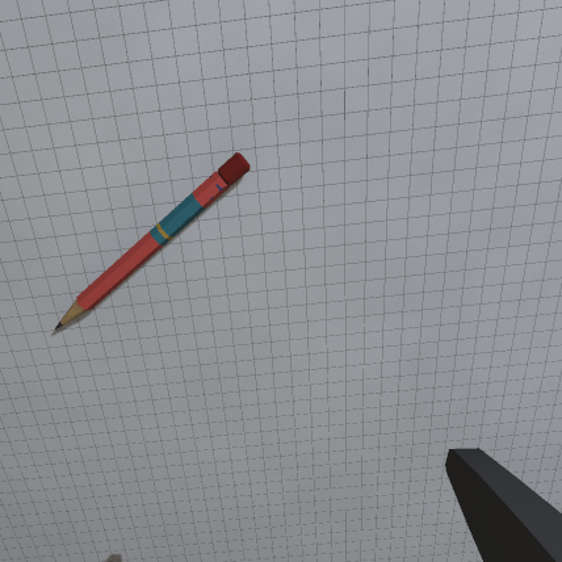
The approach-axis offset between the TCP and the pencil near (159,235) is 13 centimeters.
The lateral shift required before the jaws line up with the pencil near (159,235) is 2 centimeters to the left.
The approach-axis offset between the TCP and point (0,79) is 14 centimeters.
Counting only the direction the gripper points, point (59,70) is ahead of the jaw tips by 14 centimeters.
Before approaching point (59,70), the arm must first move 6 centimeters to the left and 7 centimeters up.
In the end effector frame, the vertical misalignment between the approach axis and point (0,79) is 7 centimeters up.
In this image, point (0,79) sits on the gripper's left.
